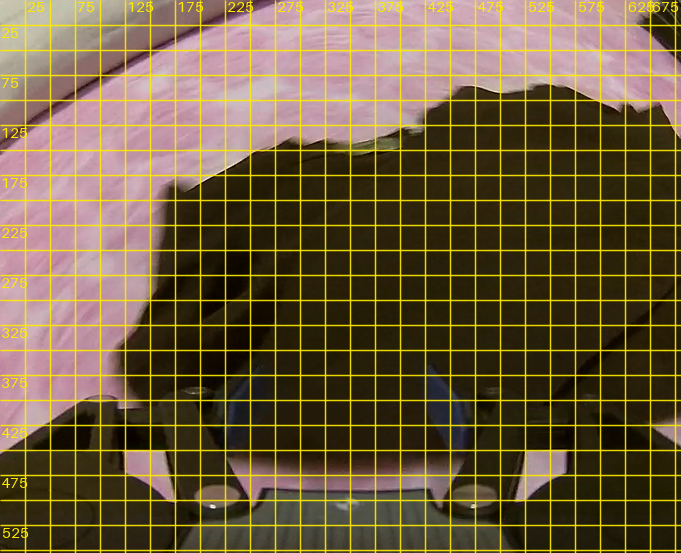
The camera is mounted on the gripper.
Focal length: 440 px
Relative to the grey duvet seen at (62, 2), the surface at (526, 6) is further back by 158 mm.
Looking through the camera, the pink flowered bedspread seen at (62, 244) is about 305 mm away.
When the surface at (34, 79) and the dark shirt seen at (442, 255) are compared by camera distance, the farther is the surface at (34, 79).
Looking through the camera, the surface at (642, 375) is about 230 mm away.
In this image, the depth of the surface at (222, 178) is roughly 328 mm.
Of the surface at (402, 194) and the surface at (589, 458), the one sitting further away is the surface at (402, 194).
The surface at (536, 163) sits 324 mm from the camera.
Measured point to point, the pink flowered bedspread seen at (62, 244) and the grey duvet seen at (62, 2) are 329 mm apart.
